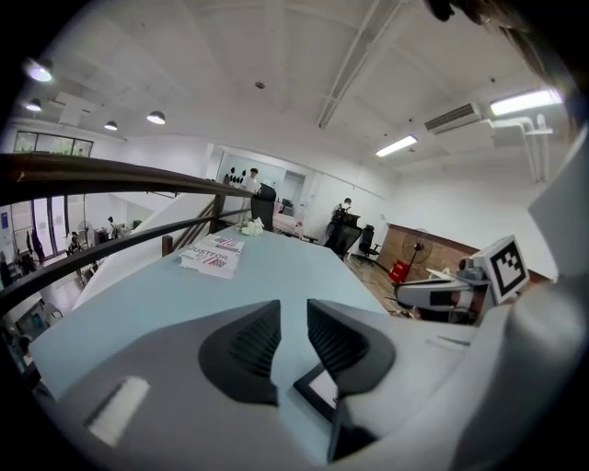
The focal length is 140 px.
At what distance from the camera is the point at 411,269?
261.3cm

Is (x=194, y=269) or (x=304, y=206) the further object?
(x=304, y=206)

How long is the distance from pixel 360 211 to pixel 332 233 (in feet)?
7.94

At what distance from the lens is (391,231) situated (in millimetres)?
3632

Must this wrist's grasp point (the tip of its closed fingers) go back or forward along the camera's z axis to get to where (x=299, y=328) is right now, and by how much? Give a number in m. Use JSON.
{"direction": "forward", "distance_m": 0.169}

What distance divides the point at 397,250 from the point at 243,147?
4.90 metres

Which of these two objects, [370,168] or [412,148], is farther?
[370,168]

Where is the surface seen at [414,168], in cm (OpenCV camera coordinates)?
(329.1, -179.1, 296.4)

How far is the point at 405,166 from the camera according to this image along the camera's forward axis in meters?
3.10

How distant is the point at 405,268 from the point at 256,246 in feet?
11.53

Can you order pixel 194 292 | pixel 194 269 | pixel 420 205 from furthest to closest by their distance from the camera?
pixel 420 205 > pixel 194 269 > pixel 194 292

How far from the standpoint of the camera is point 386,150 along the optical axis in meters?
2.40

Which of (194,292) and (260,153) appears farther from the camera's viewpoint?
(260,153)

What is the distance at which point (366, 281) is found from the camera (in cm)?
252.1

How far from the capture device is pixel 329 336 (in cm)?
7.3

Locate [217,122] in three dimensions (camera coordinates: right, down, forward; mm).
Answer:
(-2142, -2995, 2865)

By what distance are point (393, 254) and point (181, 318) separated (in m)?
4.28

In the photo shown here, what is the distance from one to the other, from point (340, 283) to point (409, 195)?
4.11 metres

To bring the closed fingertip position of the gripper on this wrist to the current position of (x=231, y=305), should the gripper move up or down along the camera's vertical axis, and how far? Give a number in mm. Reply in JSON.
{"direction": "down", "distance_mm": 116}

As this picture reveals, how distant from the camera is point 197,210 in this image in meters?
2.43

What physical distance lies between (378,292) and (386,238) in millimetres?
2247

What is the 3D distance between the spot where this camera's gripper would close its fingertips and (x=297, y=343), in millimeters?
216

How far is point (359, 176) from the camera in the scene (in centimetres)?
357.0

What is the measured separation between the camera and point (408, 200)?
10.390 feet

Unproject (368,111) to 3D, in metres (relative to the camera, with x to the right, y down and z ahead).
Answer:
(1.482, -2.500, 2.111)

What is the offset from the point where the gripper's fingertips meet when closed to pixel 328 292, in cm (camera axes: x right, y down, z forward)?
(10.6, 16.2, 36.2)

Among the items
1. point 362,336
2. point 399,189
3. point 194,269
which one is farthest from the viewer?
point 399,189
